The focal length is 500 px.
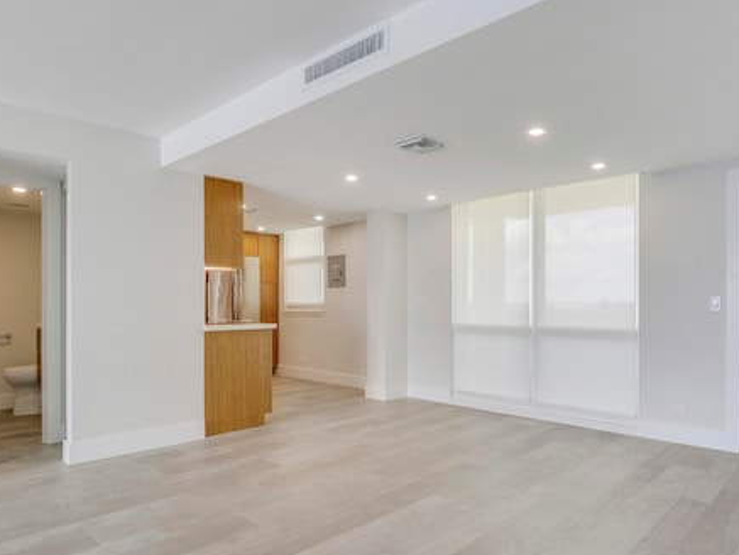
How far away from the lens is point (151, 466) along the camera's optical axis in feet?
12.6

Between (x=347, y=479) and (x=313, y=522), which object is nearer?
(x=313, y=522)

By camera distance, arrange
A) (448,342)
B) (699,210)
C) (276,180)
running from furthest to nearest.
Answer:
1. (448,342)
2. (276,180)
3. (699,210)

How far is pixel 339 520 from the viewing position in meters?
2.74

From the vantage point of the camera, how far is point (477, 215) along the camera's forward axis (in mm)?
5873

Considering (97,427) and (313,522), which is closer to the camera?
(313,522)

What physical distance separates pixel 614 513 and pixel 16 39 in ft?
13.6

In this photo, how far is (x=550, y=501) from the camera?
2894 millimetres

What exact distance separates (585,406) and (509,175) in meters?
2.39

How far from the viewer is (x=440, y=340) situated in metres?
6.12

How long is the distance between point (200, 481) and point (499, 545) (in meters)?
2.07

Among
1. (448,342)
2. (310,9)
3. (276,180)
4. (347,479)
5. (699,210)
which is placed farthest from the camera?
(448,342)

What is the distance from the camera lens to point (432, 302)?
20.6 ft

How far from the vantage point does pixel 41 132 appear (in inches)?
156

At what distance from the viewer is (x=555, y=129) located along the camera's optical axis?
10.8 feet

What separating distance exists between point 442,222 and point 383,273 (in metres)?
0.97

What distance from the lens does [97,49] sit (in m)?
2.95

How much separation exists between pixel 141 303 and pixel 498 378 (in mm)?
3640

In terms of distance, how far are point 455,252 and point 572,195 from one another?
1.58m

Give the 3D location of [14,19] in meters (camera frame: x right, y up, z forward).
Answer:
(-1.69, 1.23, 2.69)

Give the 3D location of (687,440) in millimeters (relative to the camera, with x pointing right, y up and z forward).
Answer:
(2721, -1397, 3983)

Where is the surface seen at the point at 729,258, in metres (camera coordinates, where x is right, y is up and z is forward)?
(2.94, 0.16, 3.84)

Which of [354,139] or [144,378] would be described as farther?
[144,378]
